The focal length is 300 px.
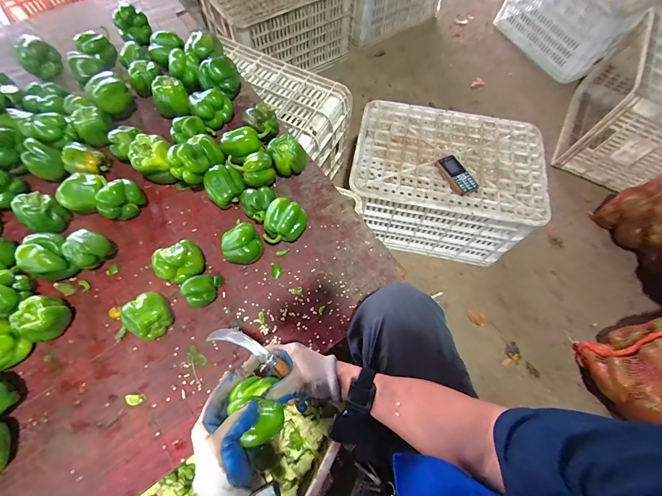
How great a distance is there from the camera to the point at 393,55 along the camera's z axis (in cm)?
134.5

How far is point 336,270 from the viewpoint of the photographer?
613mm

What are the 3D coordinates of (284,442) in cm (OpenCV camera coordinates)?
(-9.3, 38.7, 59.2)

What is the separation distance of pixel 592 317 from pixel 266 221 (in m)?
0.994

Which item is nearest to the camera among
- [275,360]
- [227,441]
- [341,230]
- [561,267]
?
[227,441]

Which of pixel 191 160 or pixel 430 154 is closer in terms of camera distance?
pixel 191 160

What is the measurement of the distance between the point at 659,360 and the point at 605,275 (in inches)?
11.23

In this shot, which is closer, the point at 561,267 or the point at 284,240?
the point at 284,240

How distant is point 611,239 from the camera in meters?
0.964

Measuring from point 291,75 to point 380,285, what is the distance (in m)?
0.640

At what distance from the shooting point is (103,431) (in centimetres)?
47.9

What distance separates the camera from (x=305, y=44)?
3.855ft

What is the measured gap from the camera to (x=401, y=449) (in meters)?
0.418

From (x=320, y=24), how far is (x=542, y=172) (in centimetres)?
95.9

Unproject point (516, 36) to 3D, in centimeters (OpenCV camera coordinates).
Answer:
(97.8, -111.3, 157.8)

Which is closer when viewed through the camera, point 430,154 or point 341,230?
point 341,230

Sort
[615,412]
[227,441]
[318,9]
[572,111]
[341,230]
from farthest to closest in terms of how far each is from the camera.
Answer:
[572,111]
[318,9]
[615,412]
[341,230]
[227,441]

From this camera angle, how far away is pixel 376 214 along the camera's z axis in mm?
845

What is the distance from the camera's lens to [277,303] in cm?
58.1

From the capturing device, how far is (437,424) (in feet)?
1.223

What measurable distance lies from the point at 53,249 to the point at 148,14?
739 mm

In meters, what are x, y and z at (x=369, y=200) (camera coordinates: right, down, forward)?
(0.104, -0.126, 0.801)

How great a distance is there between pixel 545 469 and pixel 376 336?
0.242 m
